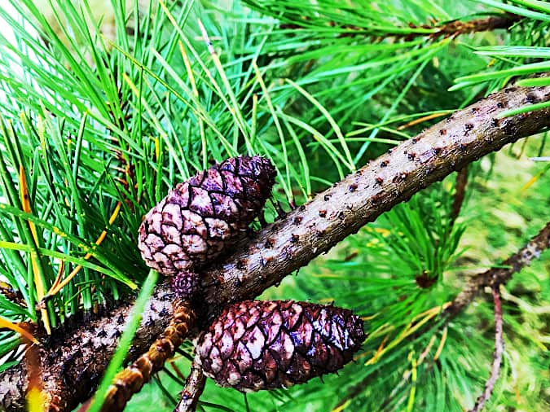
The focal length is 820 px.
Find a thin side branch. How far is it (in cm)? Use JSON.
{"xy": [492, 374], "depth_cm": 32.9}
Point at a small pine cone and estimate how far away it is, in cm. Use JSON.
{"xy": [276, 343], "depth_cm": 23.8}
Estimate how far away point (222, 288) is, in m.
0.26
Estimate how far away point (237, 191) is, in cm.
25.2
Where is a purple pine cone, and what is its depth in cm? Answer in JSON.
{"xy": [205, 213], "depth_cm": 25.1}
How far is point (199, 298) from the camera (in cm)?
25.7
